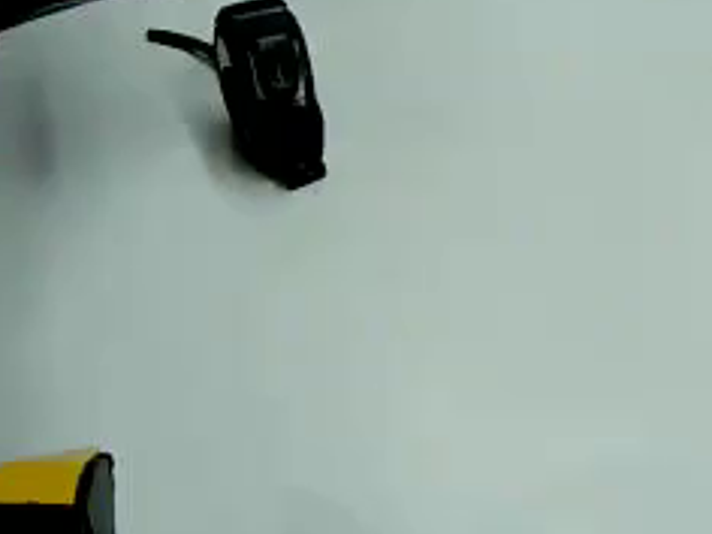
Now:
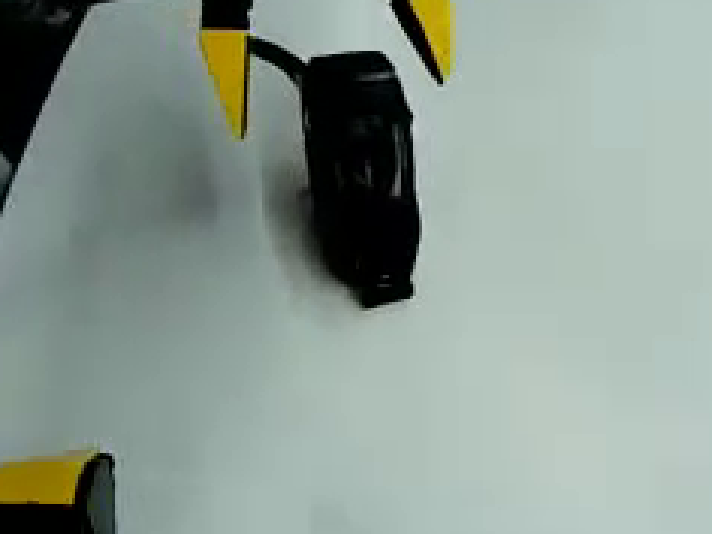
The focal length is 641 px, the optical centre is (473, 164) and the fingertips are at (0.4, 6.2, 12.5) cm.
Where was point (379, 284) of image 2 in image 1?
[297, 171]
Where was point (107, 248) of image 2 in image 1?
[64, 230]
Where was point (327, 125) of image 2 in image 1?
[243, 55]
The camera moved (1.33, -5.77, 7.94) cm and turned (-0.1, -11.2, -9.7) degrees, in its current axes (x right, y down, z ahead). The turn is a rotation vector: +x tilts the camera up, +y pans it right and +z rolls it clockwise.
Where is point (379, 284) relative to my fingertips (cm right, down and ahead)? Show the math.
Match in image 1: (297, 171)
Lens distortion: small
Corrected for the turn = (297, 171) rotated by (0.1, 11.2, 9.7) degrees = (427, 151)
Disparity in y = 151 - 284 = -133 px
Pixels from centre = 151 - 164 = -13 px
Depth = (focal length * move down - pixels from centre * move ahead) / disparity = (641 * (-5.77) - (-13) * 7.94) / (-133) = (-3698.57 - (-103.22)) / (-133) = -3595.35 / (-133) = 27.0 cm
Right of the camera = (x - centre x) * depth / focal length = (379 - 473) * 27.0 / 641 = -4.0 cm
Down from the camera = (y - centre y) * depth / focal length = (284 - 164) * 27.0 / 641 = 5.1 cm
From the fingertips = (right, down, depth) - fingertips = (-4.0, 5.1, 27.0) - (0.4, 6.2, 12.5) = (-4.4, -1.1, 14.5) cm
Would closing now pinch that exact spot? no
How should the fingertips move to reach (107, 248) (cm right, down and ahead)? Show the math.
Match in image 1: (64, 230)
Lens distortion: too large to triangulate
Estimated depth ~ 28.6 cm
Right of the camera ~ -18.6 cm
Down from the camera ~ 4.3 cm
From the fingertips = (right, down, depth) - fingertips = (-18.6, 4.3, 28.6) - (0.4, 6.2, 12.5) = (-19.0, -1.9, 16.1) cm
Would closing now pinch that exact spot? no
